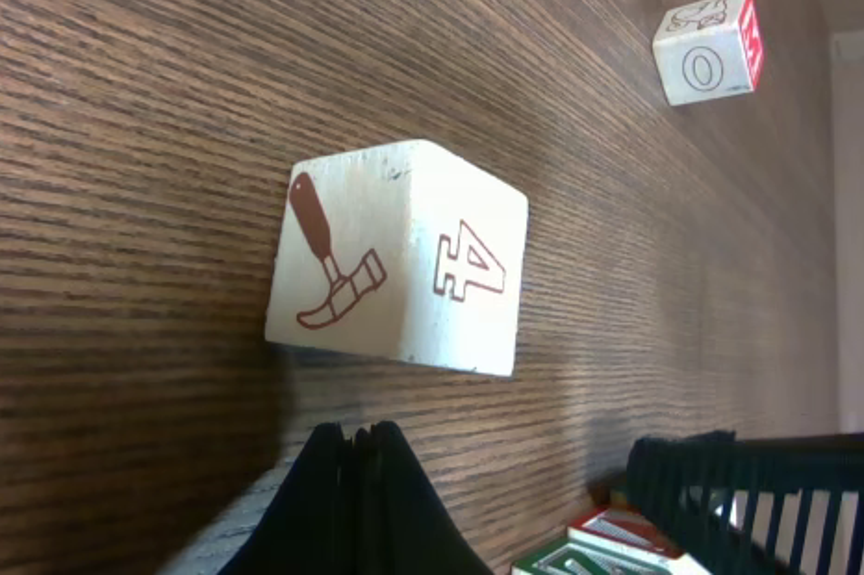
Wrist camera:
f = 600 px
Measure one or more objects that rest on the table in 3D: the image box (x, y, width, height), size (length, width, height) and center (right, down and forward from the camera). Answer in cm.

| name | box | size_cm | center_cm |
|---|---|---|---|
| white wooden block | [265, 141, 263, 236] | [3.0, 2.8, 3.0] | [-0.7, -0.4, 9.8] |

